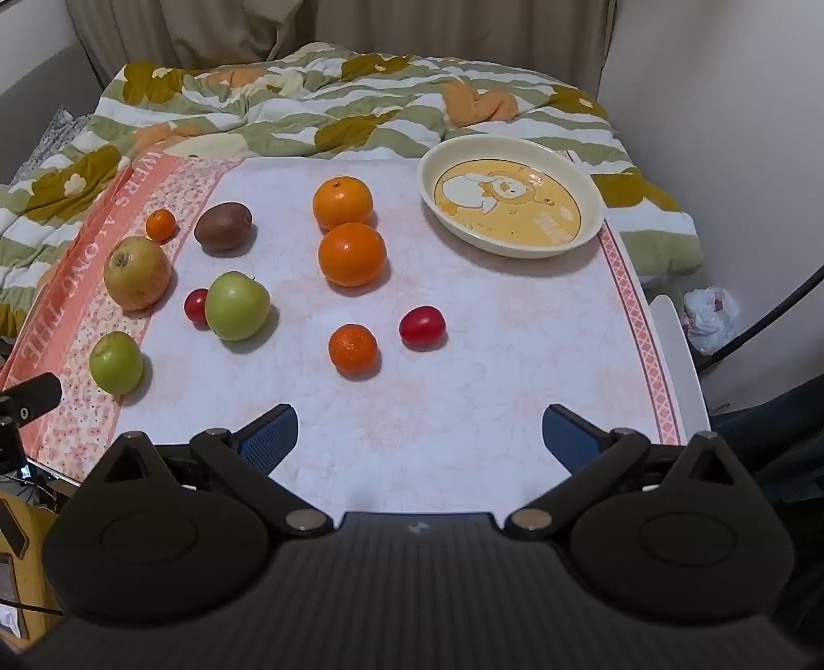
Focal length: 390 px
Left/right direction to push the white bag seen at (710,314) to the red tomato seen at (423,327): left.
For the white bag seen at (710,314) to get to the small mandarin, it must be dragged across the image to the left.
toward the red tomato seen at (423,327), the camera-relative depth direction for the white bag seen at (710,314): closer
Camera depth of the white bag seen at (710,314) relative to the small mandarin: farther.
